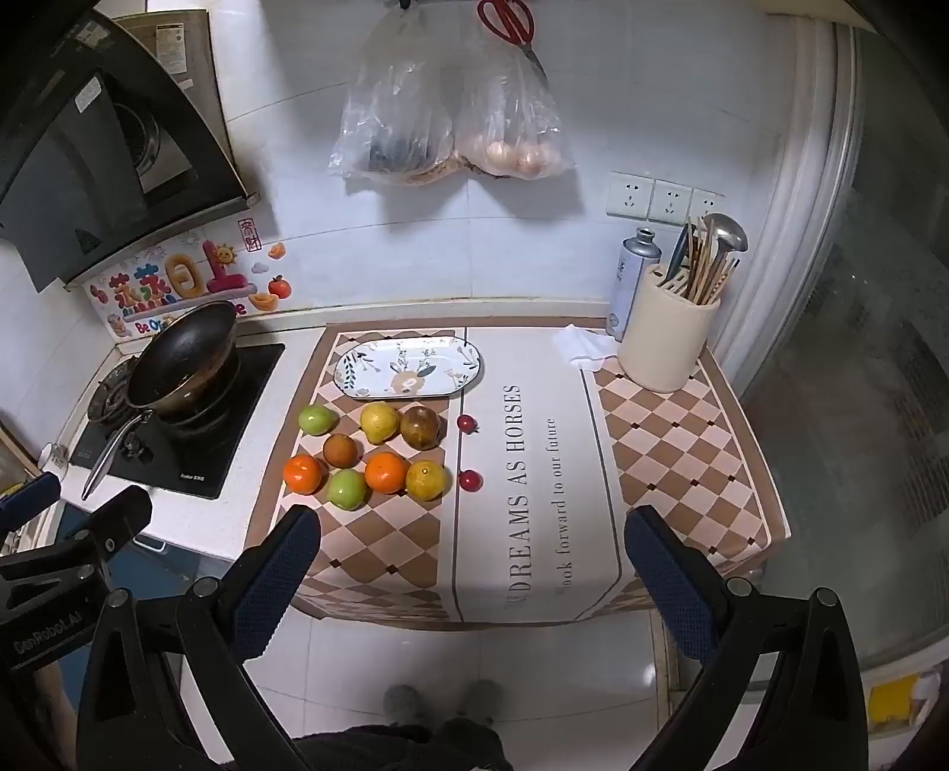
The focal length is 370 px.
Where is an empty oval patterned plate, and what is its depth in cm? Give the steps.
Pixel: (355, 370)
Endpoints: (334, 367), (483, 367)
Apparent size = 483 - 334 = 149 px
Actual size ~ 28.3 cm
Distance from the camera = focal length * actual size / apparent size = 370 * 28.3 / 149 = 70.3 cm
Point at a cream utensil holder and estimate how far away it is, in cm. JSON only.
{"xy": [666, 338], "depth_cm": 54.6}
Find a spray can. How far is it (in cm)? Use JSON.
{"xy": [631, 278], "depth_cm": 61.5}
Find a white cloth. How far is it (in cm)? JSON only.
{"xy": [578, 347], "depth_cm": 69.8}
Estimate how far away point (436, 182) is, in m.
0.567
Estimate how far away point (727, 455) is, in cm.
52.7
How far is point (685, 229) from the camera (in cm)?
49.7
